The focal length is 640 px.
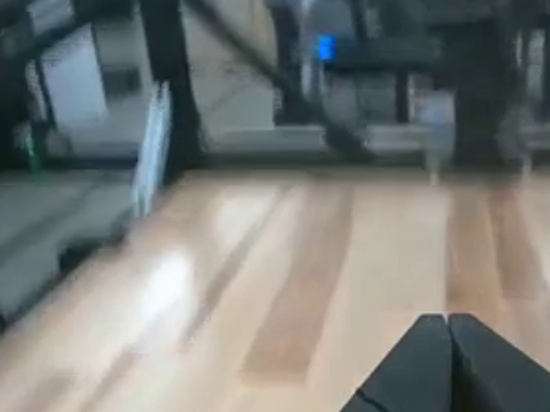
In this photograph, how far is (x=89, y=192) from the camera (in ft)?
2.612

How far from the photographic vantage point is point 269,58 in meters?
0.762

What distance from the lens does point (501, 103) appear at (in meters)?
0.706

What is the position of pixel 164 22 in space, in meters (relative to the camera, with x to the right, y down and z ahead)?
(-0.120, -0.207, 0.762)

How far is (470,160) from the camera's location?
735 millimetres

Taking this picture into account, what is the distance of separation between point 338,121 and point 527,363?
701 millimetres

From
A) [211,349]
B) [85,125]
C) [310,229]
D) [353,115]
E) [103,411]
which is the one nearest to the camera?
[103,411]

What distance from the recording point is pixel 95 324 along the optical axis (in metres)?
0.502

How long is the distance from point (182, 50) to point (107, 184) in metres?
0.189

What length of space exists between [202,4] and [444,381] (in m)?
0.727

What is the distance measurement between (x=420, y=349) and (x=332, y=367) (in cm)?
33.5

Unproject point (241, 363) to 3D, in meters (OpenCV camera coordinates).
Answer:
(-0.021, 0.104, 0.429)

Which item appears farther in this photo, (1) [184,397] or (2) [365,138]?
(2) [365,138]

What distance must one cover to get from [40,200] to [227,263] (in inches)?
12.50

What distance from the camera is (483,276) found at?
1.631 ft

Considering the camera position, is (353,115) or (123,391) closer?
(123,391)

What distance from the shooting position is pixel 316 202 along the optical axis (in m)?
0.692

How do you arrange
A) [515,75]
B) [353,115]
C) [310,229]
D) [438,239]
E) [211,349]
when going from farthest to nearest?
[353,115] > [515,75] > [310,229] > [438,239] > [211,349]

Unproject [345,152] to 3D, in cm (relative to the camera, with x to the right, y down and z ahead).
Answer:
(8.9, -6.5, 78.0)

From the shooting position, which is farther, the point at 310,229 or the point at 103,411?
the point at 310,229

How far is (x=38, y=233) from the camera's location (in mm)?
690

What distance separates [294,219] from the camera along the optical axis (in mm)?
651

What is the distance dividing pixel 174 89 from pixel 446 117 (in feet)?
1.058
